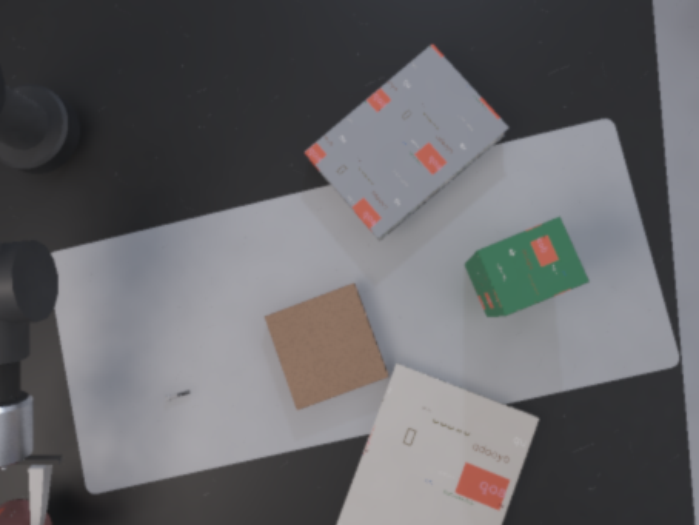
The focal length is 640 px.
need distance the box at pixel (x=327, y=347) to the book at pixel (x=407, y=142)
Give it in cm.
24.2
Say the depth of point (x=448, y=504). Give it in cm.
68.8
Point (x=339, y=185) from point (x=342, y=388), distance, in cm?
22.2
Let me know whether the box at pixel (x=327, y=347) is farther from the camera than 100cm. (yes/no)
No
